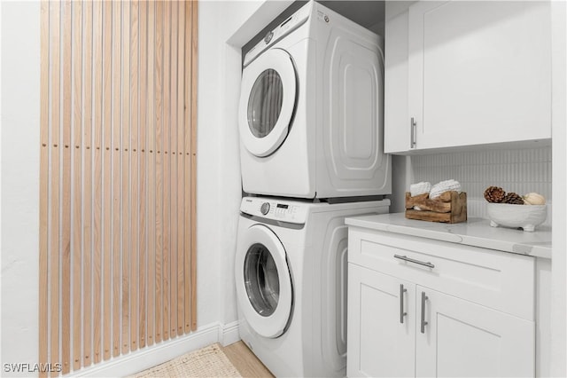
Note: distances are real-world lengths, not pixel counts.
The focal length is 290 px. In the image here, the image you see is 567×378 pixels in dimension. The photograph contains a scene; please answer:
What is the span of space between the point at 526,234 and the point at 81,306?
2055 millimetres

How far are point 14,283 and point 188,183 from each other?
3.14 feet

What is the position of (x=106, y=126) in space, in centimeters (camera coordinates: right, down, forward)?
(-97, -34, 157)

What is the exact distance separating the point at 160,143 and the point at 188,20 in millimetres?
820

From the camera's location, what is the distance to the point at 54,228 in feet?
4.72

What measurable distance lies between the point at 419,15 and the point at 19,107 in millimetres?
1996

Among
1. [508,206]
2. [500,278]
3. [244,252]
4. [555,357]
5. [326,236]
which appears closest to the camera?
[555,357]

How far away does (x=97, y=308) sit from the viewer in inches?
61.1

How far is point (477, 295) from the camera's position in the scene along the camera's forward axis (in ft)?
3.22

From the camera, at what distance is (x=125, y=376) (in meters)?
1.64

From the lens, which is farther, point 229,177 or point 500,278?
point 229,177

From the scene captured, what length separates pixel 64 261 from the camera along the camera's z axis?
4.78 ft

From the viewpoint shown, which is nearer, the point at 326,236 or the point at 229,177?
the point at 326,236

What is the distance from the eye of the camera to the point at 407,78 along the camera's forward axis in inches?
59.7

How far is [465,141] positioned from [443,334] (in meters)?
0.81

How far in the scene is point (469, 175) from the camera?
1.57 m

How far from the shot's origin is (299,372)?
1.43 metres

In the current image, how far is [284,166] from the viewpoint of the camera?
1550 millimetres

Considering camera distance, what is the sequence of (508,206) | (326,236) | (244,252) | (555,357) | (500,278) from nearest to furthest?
1. (555,357)
2. (500,278)
3. (508,206)
4. (326,236)
5. (244,252)

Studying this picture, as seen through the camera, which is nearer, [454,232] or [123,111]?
[454,232]

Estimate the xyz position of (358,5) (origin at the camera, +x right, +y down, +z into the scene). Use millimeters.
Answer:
(471, -1152, 1803)

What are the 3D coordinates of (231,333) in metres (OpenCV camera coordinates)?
(-0.36, 1.00, 2.00)

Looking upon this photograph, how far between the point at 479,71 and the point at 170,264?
1920 mm
